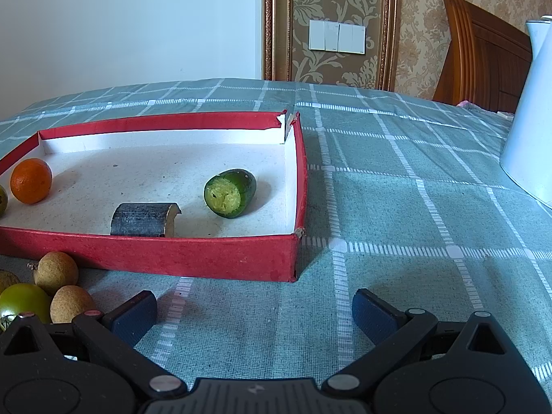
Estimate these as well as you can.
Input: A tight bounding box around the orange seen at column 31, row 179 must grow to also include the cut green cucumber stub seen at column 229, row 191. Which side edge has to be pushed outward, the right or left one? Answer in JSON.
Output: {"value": "right"}
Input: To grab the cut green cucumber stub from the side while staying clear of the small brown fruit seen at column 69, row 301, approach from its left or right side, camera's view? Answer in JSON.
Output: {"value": "right"}
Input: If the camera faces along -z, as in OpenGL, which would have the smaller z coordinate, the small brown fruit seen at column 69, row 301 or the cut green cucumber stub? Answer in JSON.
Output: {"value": "the cut green cucumber stub"}
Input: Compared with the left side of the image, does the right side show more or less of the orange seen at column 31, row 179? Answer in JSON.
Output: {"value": "less"}
